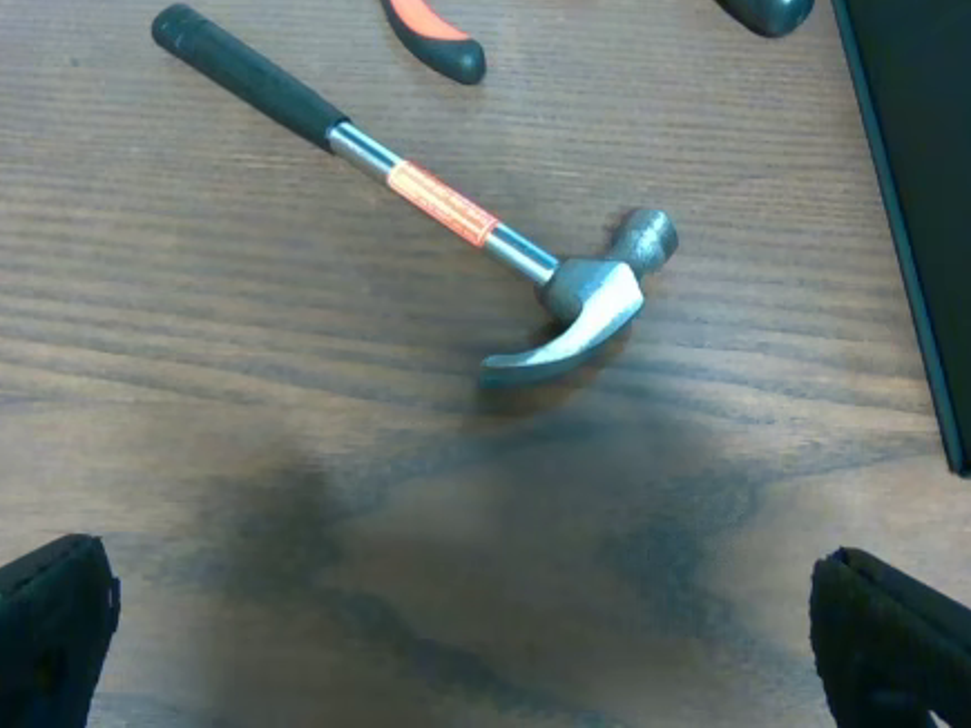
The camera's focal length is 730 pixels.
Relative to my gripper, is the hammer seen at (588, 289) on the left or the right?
right

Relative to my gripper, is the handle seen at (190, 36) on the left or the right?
left

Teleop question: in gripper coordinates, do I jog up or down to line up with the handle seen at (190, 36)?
up

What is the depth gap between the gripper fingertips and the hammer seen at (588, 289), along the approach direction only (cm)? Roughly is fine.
10 centimeters

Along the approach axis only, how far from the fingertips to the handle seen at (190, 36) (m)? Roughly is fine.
0.18 meters

